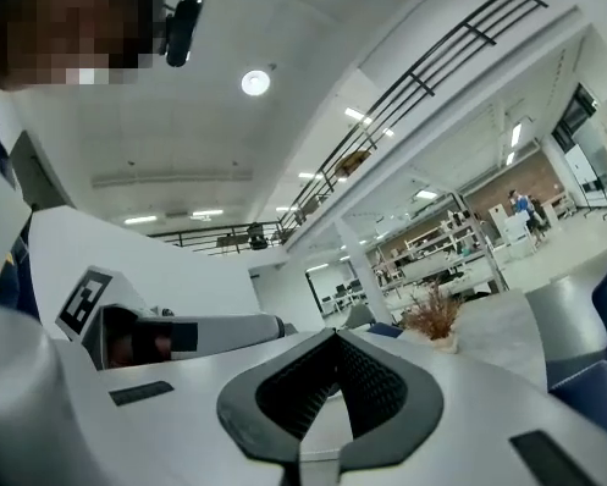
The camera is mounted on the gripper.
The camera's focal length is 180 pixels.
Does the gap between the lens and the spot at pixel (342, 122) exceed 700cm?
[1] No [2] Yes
1
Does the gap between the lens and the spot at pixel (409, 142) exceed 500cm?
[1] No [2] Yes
1
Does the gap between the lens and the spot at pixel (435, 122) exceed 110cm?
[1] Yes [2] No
1
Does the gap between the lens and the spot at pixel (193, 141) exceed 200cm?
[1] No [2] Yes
2
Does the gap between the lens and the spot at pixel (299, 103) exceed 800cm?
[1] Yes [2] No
2
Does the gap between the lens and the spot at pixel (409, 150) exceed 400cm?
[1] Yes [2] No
2
